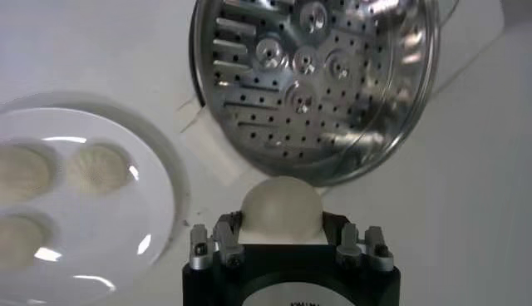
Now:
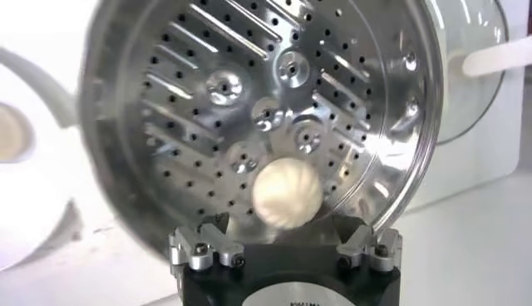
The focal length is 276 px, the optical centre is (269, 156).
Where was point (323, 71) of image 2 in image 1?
[333, 9]
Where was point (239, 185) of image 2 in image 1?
[305, 122]
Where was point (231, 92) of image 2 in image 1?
[275, 55]
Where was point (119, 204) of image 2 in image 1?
[248, 157]
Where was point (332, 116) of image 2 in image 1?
[351, 42]
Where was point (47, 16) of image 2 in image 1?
[98, 60]
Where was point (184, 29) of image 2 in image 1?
[227, 20]
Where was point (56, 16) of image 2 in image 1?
[104, 57]
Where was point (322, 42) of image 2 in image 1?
out of view
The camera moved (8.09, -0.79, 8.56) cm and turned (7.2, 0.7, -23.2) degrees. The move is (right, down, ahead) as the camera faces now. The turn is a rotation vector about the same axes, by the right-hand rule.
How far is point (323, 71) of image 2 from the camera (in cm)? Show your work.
Same point in image 1: (333, 9)
Lens distortion: small
Corrected for the turn = (333, 9) rotated by (-7.2, -0.7, 23.2) degrees = (370, 84)
Disparity in x = 370 - 323 = 47 px
Pixels from centre = 370 - 269 = 101 px
Depth = (focal length * move right - pixels from centre * move ahead) / disparity = (276 * 8.09 - 101 * 8.56) / 47 = (2232.84 - 864.56) / 47 = 1368.28 / 47 = 29.1 cm
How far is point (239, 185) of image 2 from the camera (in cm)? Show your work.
Same point in image 1: (305, 122)
Lens distortion: small
Corrected for the turn = (305, 122) rotated by (-7.2, -0.7, 23.2) degrees = (305, 172)
Disparity in x = 305 - 239 = 66 px
Pixels from centre = 305 - 269 = 36 px
Depth = (focal length * move right - pixels from centre * move ahead) / disparity = (276 * 8.09 - 36 * 8.56) / 66 = (2232.84 - 308.16) / 66 = 1924.68 / 66 = 29.2 cm
